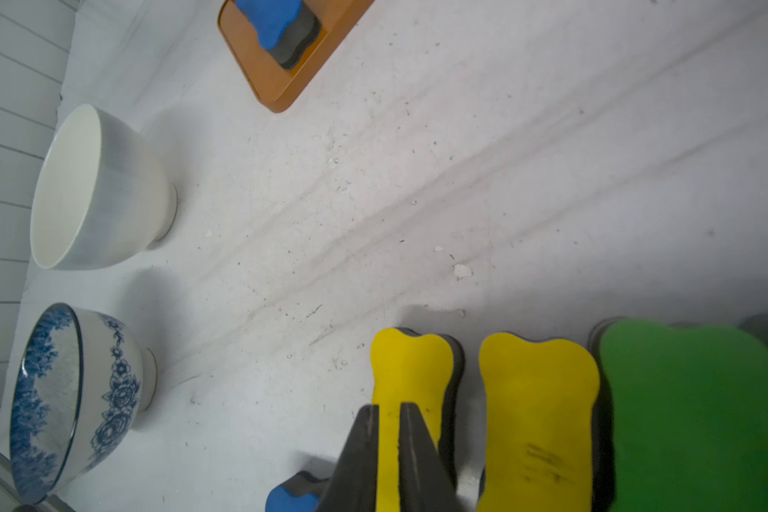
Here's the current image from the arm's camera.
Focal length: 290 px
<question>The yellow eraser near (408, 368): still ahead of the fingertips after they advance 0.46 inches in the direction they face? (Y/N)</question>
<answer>Y</answer>
